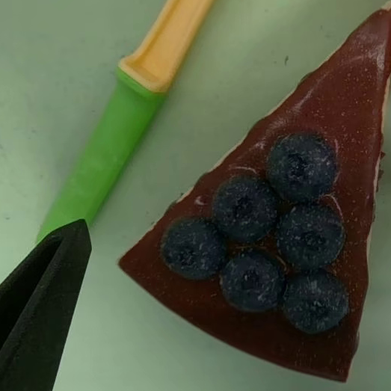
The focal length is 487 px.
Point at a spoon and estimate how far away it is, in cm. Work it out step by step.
Location: (110, 141)
Endpoints: (108, 101), (150, 122)
Size in pixels = sqrt((150 - 108)^2 + (122 - 101)^2) = 47 px
Physical size ≈ 1.4 cm
Distance from the camera = focal length * physical size / size in pixels = 487 * 1.4 / 47 = 14.5 cm
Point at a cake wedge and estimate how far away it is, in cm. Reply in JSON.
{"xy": [281, 245], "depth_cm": 11.4}
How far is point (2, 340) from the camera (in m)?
0.09
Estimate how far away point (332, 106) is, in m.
0.11
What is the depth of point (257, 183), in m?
0.11
